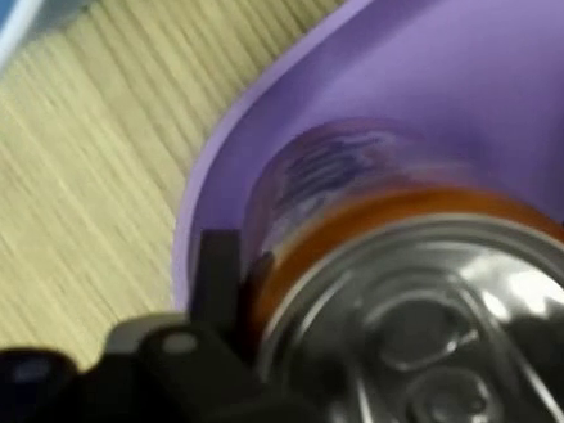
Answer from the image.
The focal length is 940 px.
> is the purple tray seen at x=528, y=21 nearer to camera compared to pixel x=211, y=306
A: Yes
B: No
B
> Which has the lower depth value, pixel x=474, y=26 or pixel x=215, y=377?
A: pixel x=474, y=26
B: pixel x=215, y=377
B
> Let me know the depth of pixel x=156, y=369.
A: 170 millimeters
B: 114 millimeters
B
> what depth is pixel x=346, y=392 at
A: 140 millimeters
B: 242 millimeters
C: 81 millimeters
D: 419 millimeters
A
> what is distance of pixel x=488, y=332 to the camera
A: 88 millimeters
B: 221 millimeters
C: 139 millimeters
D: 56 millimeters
C
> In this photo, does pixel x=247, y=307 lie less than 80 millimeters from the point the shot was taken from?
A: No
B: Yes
A
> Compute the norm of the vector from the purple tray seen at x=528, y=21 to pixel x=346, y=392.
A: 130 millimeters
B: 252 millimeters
A
